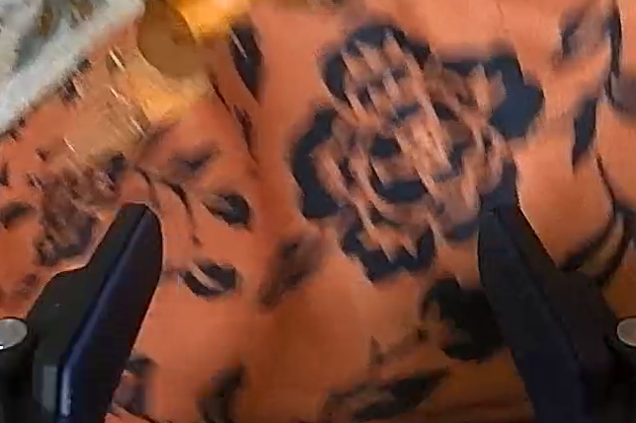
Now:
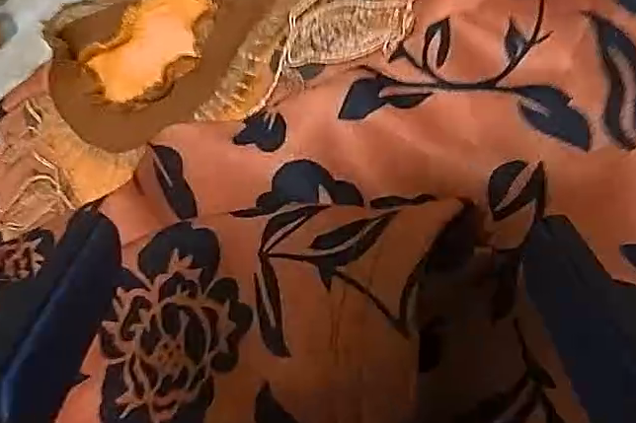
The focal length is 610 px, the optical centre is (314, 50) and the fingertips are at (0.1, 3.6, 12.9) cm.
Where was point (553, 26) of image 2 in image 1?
out of view
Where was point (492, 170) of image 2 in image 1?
[568, 19]
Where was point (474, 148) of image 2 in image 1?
out of view
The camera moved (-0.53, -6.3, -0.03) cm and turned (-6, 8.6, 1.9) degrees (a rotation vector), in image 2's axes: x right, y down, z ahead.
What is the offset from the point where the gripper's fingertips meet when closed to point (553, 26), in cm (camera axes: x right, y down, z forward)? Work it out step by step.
Same point in image 1: out of view, so can't triangulate
Depth by eye ≈ 17.7 cm
Right of the camera ≈ 7.3 cm
Down from the camera ≈ -0.8 cm
From the fingertips = (right, down, depth) − fingertips = (7.3, -0.8, 17.7) − (0.1, 3.6, 12.9) = (7.2, -4.4, 4.8) cm
Would the fingertips close on that exact spot? no
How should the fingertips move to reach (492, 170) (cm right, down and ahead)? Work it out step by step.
Same point in image 1: (568, 19)
Lens distortion: noticeable, but triangulation still works here
Without the rotation = (568, 19) rotated by (6, -8.6, -1.9) degrees = (466, -49)
Parallax in y = -49 − 170 = -219 px
Pixels from centre = -49 − 50 = -99 px
Depth = (focal length × move down − pixels from centre × move ahead) / parallax = (610 × (-6.3) − (-99) × (-0.03)) / (-219) = (-3843 − 2.97) / (-219) = -3845.97 / (-219) = 17.6 cm
Right of the camera ≈ 5.3 cm
Down from the camera ≈ 3.6 cm
From the fingertips = (right, down, depth) − fingertips = (5.3, 3.6, 17.6) − (0.1, 3.6, 12.9) = (5.2, 0.0, 4.7) cm
Would the fingertips close on that exact spot? no
